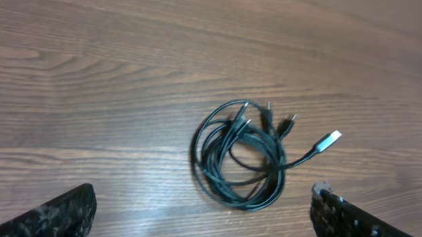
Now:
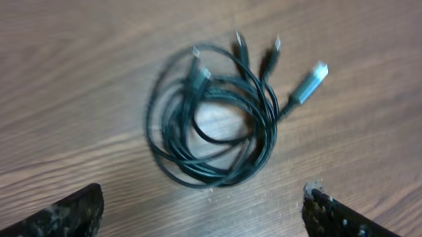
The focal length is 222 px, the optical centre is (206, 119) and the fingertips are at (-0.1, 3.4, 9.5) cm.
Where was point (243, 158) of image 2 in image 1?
[258, 193]
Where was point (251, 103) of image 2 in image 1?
[271, 152]
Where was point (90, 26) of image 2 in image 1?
[167, 62]
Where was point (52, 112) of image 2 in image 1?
[123, 113]
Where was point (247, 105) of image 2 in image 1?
[268, 152]
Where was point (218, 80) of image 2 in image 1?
[249, 129]
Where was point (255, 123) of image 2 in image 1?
[271, 167]
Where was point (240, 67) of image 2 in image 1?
[267, 124]
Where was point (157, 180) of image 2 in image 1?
[190, 191]
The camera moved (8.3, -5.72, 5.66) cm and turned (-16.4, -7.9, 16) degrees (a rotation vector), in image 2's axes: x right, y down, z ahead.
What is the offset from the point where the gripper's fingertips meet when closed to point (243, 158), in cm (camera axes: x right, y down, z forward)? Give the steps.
In image 1: (258, 193)
Lens distortion: small
Corrected for the turn = (258, 193) rotated by (16.4, 7.9, -16) degrees = (298, 108)
Disparity in x = 298 - 243 = 55 px
Pixels from centre = 298 - 206 = 92 px
Depth = (focal length · move right - pixels from centre · move ahead) / disparity = (222 · 8.3 - 92 · 5.66) / 55 = (1842.6 - 520.72) / 55 = 1321.88 / 55 = 24.0 cm
Right of the camera = (x - centre x) · depth / focal length = (243 - 206) · 24.0 / 222 = 4.0 cm
Down from the camera = (y - centre y) · depth / focal length = (158 - 119) · 24.0 / 222 = 4.2 cm
Offset = (right, down, depth) - fingertips = (4.0, 4.2, 24.0) - (-0.1, 3.4, 9.5) = (4.1, 0.8, 14.5) cm
If I closed now, would that point be between the fingertips? no
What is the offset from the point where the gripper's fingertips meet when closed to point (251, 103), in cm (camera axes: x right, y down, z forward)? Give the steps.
In image 1: (271, 152)
Lens distortion: small
Corrected for the turn = (271, 152) rotated by (16.4, 7.9, -16) degrees = (305, 64)
Disparity in x = 305 - 251 = 54 px
Pixels from centre = 305 - 206 = 99 px
Depth = (focal length · move right - pixels from centre · move ahead) / disparity = (222 · 8.3 - 99 · 5.66) / 54 = (1842.6 - 560.34) / 54 = 1282.26 / 54 = 23.7 cm
Right of the camera = (x - centre x) · depth / focal length = (251 - 206) · 23.7 / 222 = 4.8 cm
Down from the camera = (y - centre y) · depth / focal length = (103 - 119) · 23.7 / 222 = -1.7 cm
Offset = (right, down, depth) - fingertips = (4.8, -1.7, 23.7) - (-0.1, 3.4, 9.5) = (4.9, -5.1, 14.2) cm
If I closed now, would that point be between the fingertips? no
